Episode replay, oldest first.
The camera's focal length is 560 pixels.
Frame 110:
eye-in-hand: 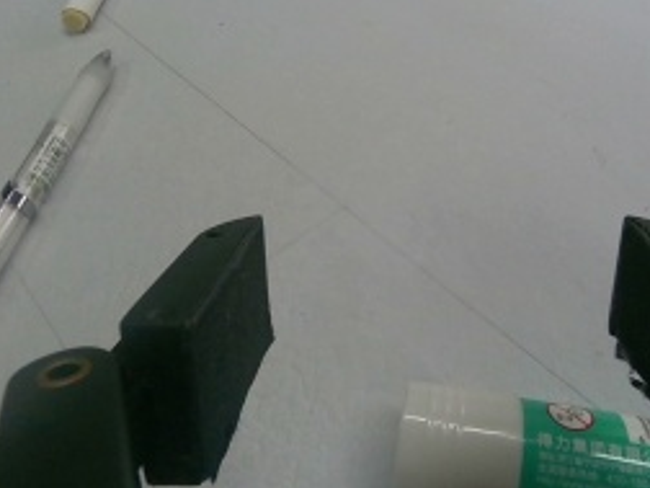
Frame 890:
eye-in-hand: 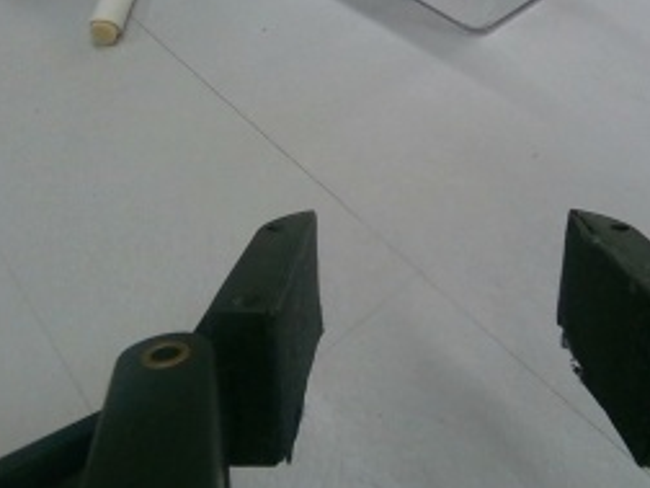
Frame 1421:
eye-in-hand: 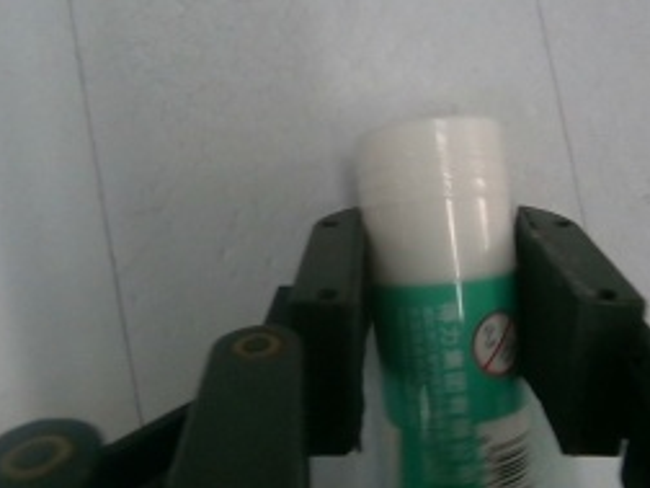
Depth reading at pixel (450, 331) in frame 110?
160 mm.
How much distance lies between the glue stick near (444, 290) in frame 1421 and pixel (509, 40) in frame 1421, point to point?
58 mm.
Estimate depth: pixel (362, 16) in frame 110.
273 mm.
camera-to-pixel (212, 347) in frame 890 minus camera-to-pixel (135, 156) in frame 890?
-140 mm.
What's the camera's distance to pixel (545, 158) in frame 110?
200 mm.
